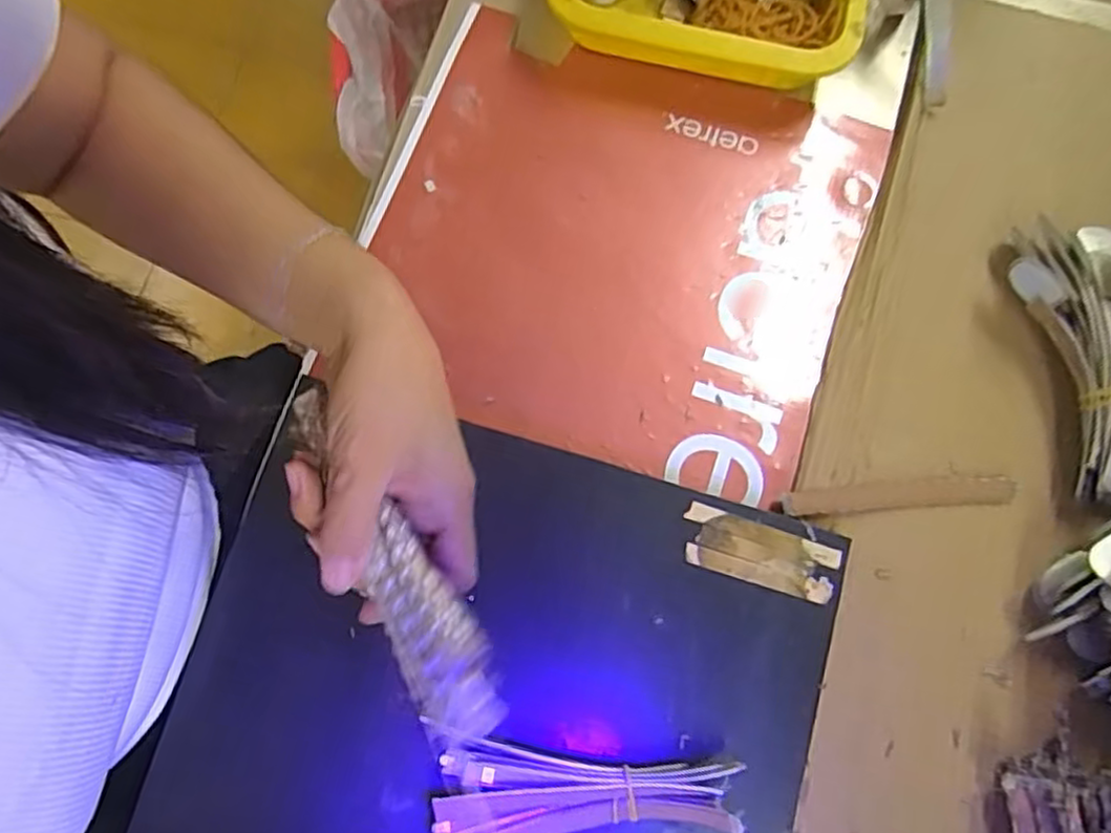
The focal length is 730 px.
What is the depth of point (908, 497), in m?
0.40
